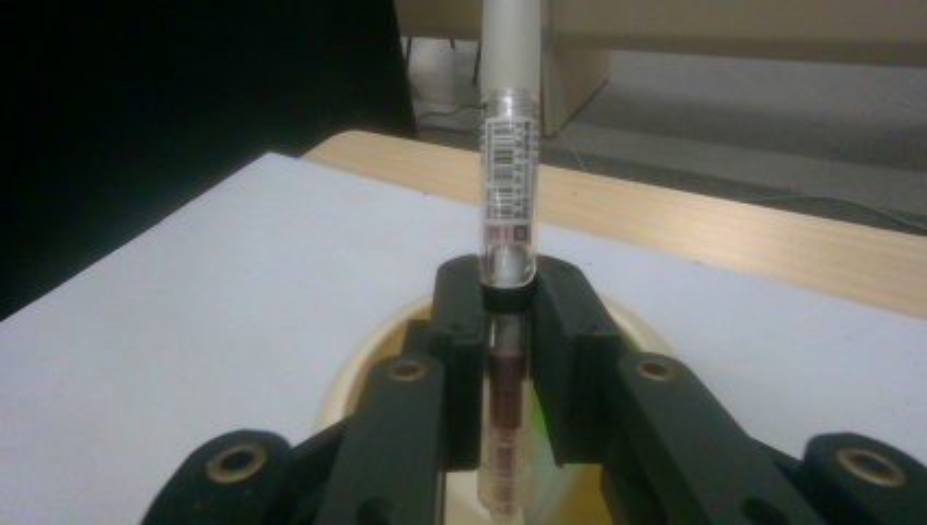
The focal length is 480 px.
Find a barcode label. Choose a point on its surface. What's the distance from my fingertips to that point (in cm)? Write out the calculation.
Where the fingertips would meet: at (500, 299), depth ≈ 11.2 cm
Barcode label: at (510, 134), depth ≈ 7.6 cm
Ahead = object depth − fingertip depth = 7.6 − 11.2 = -3.6 cm
Right of the fingertips ≈ -0.1 cm
Down from the fingertips ≈ -2.9 cm
Total distance = √(ahead² + right² + down²) = √((-3.6)² + (-0.1)² + (-2.9)²) = 4.6 cm
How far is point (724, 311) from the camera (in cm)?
24.7
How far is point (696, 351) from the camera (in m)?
0.232
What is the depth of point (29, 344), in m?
0.306
